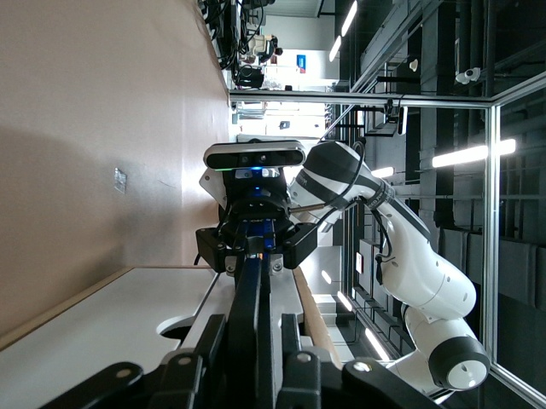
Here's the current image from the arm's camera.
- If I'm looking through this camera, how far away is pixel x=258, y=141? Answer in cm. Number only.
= 32.5
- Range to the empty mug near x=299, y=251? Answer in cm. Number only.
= no empty mug visible
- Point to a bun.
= not found
